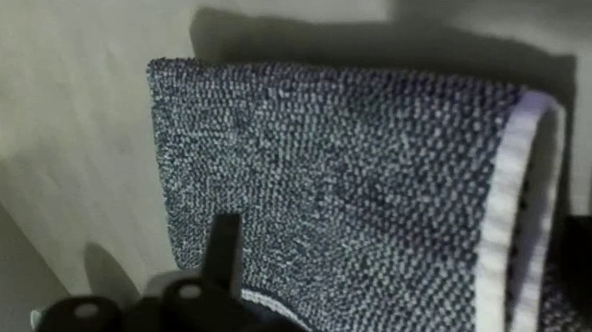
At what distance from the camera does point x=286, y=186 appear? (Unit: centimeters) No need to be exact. 23
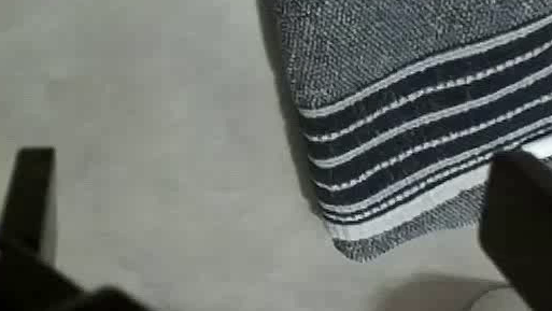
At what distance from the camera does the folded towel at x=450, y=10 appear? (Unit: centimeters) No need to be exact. 51
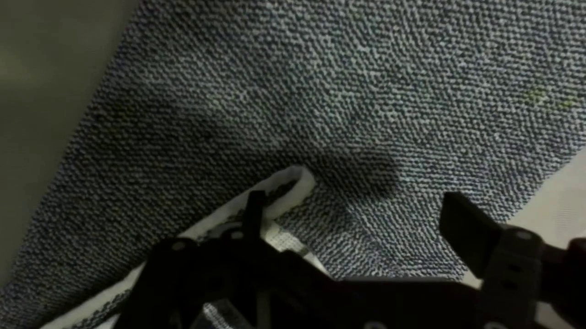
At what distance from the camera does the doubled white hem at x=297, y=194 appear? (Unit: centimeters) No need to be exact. 16
